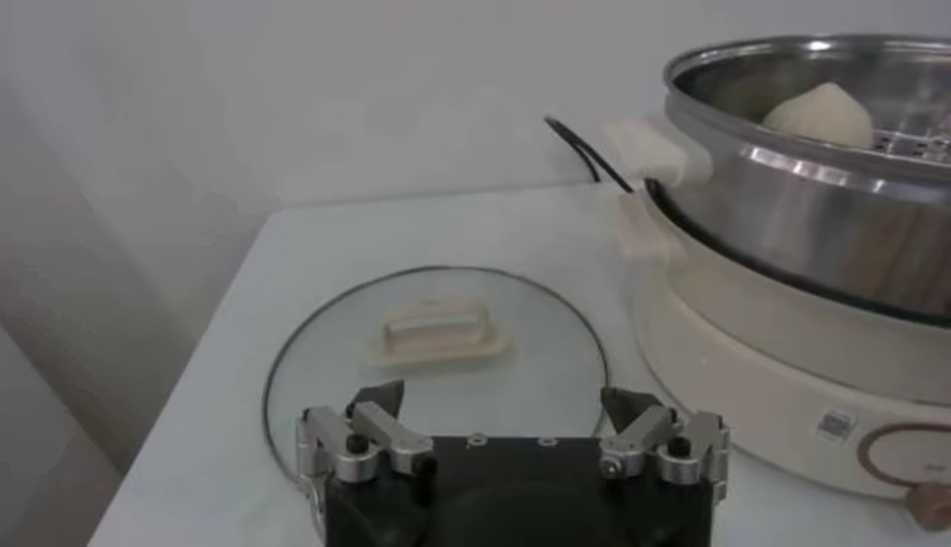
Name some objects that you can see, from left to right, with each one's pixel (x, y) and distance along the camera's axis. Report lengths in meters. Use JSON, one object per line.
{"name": "glass pot lid", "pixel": [474, 350], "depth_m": 0.374}
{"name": "black power cord", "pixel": [578, 144], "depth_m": 0.626}
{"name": "white electric cooker", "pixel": [822, 390], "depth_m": 0.270}
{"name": "white steamed bun", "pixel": [826, 112], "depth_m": 0.347}
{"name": "metal steamer pot", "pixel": [871, 231], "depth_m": 0.219}

